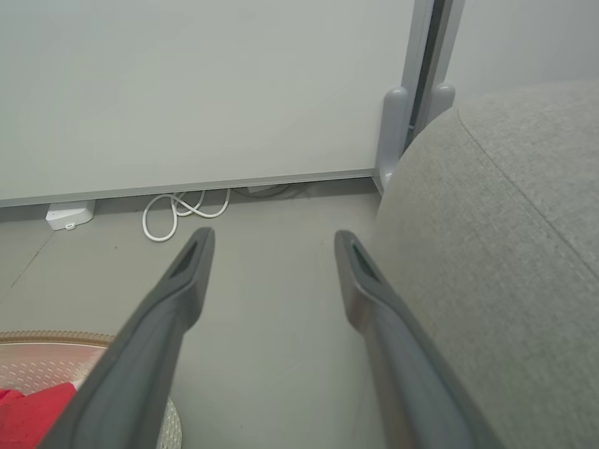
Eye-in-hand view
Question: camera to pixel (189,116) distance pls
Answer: Around 52.6cm.

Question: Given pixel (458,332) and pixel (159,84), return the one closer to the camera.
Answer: Pixel (458,332).

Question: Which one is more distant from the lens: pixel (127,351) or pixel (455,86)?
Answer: Pixel (455,86).

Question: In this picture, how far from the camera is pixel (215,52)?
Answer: Around 46.0cm.

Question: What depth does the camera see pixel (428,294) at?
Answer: Around 21.7cm.

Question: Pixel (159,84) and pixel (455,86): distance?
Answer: Around 50.1cm.

